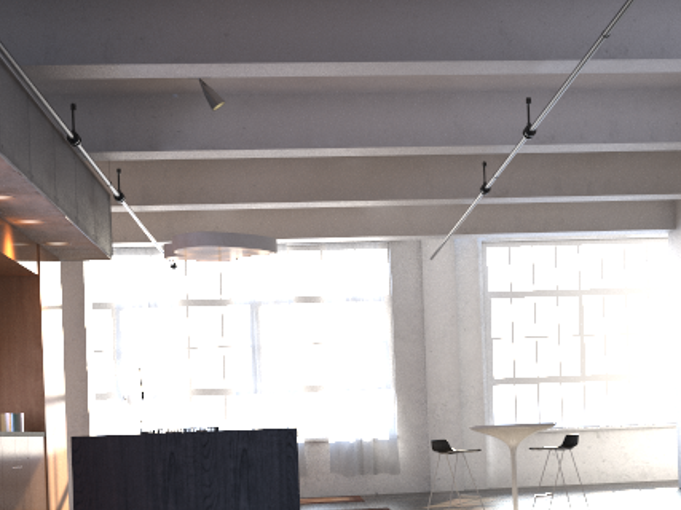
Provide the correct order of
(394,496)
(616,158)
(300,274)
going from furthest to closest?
(300,274) → (394,496) → (616,158)

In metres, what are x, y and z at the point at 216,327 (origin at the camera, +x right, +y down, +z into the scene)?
(-1.83, 1.09, 21.19)

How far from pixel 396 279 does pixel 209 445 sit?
14.1 meters

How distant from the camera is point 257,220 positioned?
60.8 feet

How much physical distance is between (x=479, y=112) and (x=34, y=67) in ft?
14.6

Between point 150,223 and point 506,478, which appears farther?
point 506,478

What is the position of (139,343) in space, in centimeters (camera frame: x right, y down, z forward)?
(-293, 131, 2102)

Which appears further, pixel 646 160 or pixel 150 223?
pixel 150 223

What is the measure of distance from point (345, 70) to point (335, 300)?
11190mm

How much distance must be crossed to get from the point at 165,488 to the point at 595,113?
6.99 meters

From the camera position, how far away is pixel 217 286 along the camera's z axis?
21277 mm

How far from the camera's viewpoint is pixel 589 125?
42.4 feet

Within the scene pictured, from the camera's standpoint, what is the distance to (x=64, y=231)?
12.2 metres

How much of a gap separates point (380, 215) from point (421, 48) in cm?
867

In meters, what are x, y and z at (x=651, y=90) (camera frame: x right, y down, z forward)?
(2.85, -1.51, 12.98)

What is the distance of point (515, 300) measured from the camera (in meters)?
21.5

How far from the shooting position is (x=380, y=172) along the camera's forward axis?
15741 mm

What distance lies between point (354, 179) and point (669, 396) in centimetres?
809

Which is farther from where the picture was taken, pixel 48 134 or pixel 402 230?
pixel 402 230

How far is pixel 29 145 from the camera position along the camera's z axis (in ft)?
32.8

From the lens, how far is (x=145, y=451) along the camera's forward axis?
7.27 m

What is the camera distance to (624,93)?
13.0 metres

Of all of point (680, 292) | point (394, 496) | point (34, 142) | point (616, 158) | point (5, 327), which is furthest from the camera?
point (394, 496)
